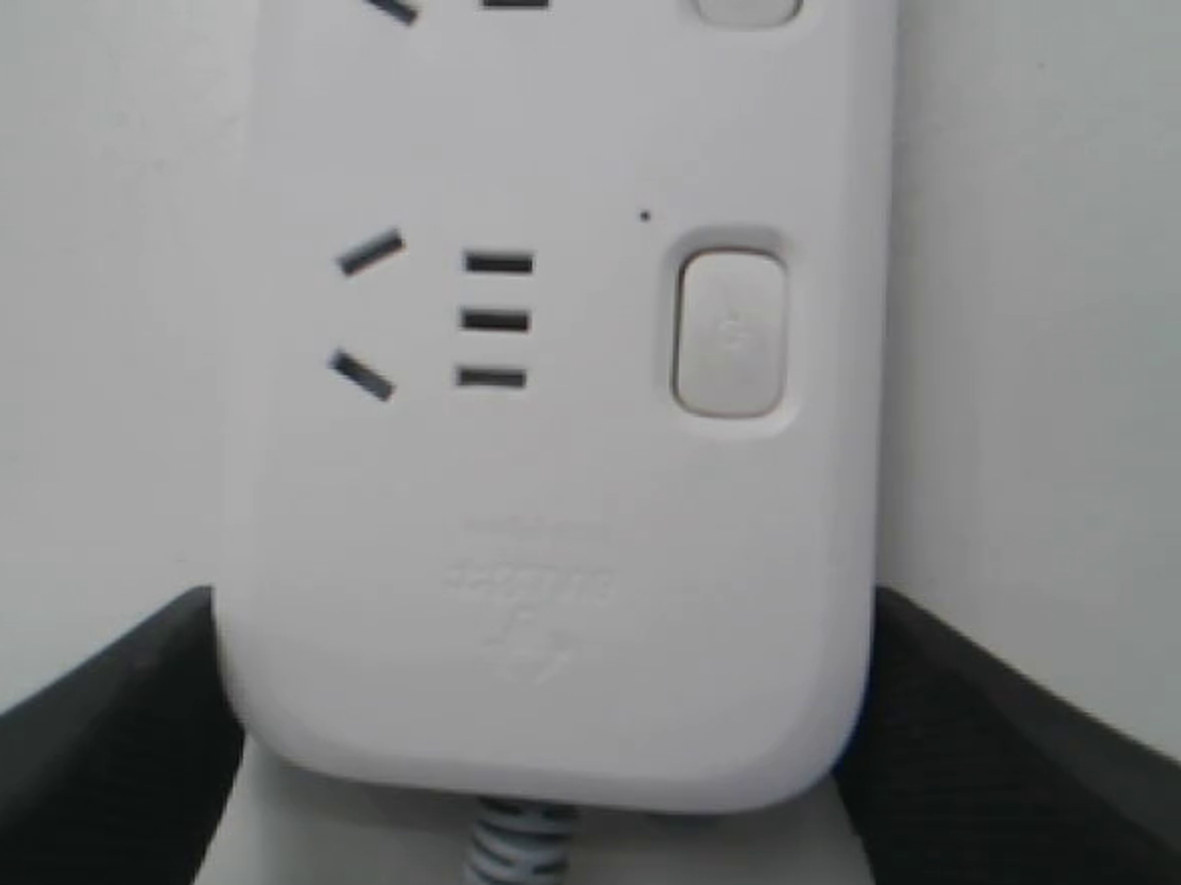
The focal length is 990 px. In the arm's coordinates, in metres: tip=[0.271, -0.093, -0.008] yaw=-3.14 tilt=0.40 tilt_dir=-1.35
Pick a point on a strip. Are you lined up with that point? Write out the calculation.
Strip: pixel (539, 502)
Where the gripper would land: (548, 700)
Offset right in the picture ≈ 0.000 m
Offset up in the picture ≈ 0.024 m
Picture right, in the arm's axes = (cos(yaw), sin(yaw)) = (cos(-3.14), sin(-3.14)) = (-1.000, -0.002)
Picture up, in the arm's axes = (-sin(yaw), cos(yaw)) = (0.002, -1.000)
Move = offset right * picture right + offset up * picture up = 0.000 * (-1.000, -0.002) + 0.024 * (0.002, -1.000) = (0.000, -0.024) m
New position = tip + move = (0.271, -0.093) + (0.000, -0.024) = (0.271, -0.117) m
Distance to move = sqrt(0.000^2 + (-0.024)^2) = 0.024 m
Lined up (within 0.02 m)? 0.024 >= 0.02, so no
